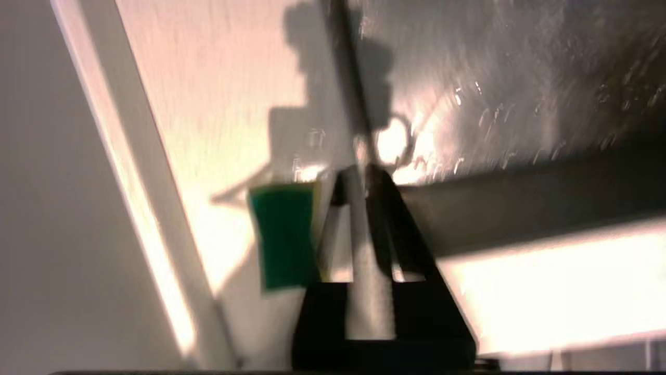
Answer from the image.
From the surface at 488,125 to the surface at 398,158 it is 79mm.
The z-distance from the camera to the surface at 541,140 is 284mm.
The z-distance from the camera to the surface at 488,125 is 285mm.
